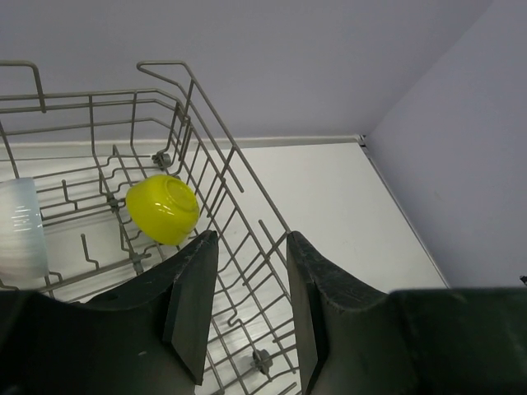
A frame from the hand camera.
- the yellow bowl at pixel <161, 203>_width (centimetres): 10
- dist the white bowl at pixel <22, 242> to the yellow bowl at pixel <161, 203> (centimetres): 16
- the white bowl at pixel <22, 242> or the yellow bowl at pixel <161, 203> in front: white bowl
